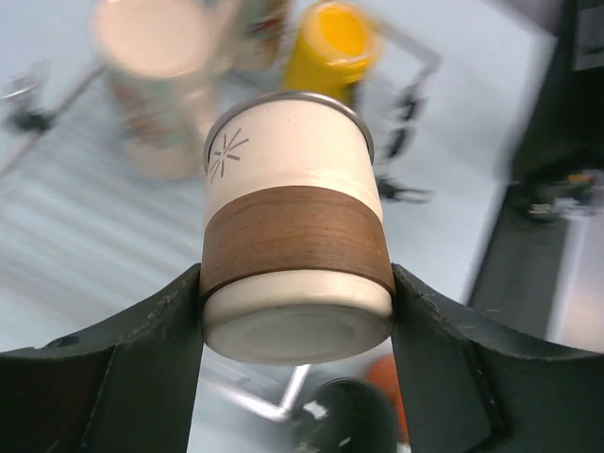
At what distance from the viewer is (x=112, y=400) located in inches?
2.77

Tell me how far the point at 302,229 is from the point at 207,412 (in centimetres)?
30.1

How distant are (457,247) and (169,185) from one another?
35.4 cm

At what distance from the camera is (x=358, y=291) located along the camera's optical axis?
4.13 inches

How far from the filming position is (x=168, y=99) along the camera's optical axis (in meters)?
0.256

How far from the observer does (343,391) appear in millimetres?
371

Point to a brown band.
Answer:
(293, 189)

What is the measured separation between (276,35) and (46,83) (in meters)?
0.249

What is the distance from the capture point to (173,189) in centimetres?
39.3

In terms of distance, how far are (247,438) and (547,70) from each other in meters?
0.382

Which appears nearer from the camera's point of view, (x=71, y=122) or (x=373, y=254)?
(x=373, y=254)

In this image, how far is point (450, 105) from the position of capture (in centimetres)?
53.5

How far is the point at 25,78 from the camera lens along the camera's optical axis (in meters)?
0.384

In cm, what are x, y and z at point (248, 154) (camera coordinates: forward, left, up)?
(13.1, 2.0, 2.7)

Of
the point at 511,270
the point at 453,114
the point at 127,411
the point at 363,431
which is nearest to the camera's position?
the point at 127,411

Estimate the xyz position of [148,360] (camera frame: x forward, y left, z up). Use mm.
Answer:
(86, 37, -31)

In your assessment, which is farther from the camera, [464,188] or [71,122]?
[464,188]

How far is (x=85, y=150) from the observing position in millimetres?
379
